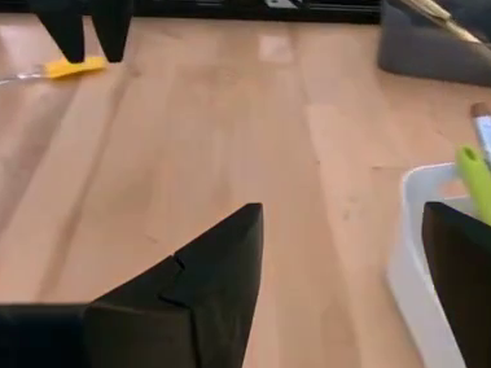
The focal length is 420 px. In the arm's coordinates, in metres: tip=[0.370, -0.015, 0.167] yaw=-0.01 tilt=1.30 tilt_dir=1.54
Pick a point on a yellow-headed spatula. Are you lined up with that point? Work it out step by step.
Yellow-headed spatula: pixel (56, 69)
Spot straight below the gripper: below the picture
Gap right in the picture ≈ -0.262 m
Gap up in the picture ≈ 0.329 m
Picture right, in the arm's axes = (cos(yaw), sin(yaw)) = (cos(-0.01), sin(-0.01)) = (1.000, -0.010)
Picture up, in the arm's axes = (-sin(yaw), cos(yaw)) = (0.010, 1.000)
Move = gap right × picture right + gap up × picture up = -0.262 × (1.000, -0.010) + 0.329 × (0.010, 1.000) = (-0.259, 0.332) m
Goal = tip + move = (0.370, -0.015) + (-0.259, 0.332) = (0.111, 0.317) m
Distance to move = √((-0.259)² + 0.332²) = 0.421 m
Lined up (within 0.02 m)? 0.421 ≥ 0.02, so no
